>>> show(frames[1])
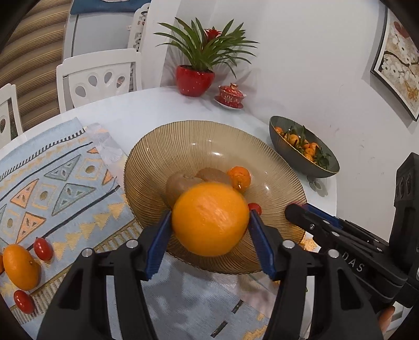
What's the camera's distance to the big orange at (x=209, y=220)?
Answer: 95 mm
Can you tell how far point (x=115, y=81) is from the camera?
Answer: 493 mm
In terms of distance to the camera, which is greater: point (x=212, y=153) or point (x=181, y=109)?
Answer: point (x=181, y=109)
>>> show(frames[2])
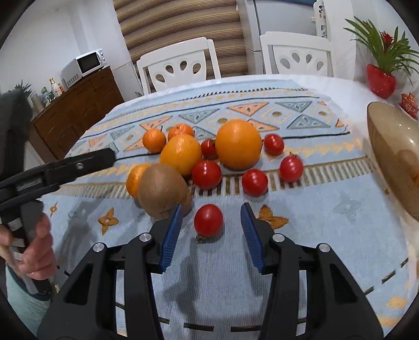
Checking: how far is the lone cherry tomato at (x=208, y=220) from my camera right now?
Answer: 139 mm
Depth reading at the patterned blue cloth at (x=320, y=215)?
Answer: 135 mm
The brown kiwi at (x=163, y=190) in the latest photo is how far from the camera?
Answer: 139 mm
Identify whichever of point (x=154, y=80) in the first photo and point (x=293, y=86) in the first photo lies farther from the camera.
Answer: point (x=154, y=80) in the first photo
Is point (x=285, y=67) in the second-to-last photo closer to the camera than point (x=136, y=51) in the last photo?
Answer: yes
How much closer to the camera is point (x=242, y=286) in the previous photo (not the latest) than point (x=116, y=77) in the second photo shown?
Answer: 1403 mm
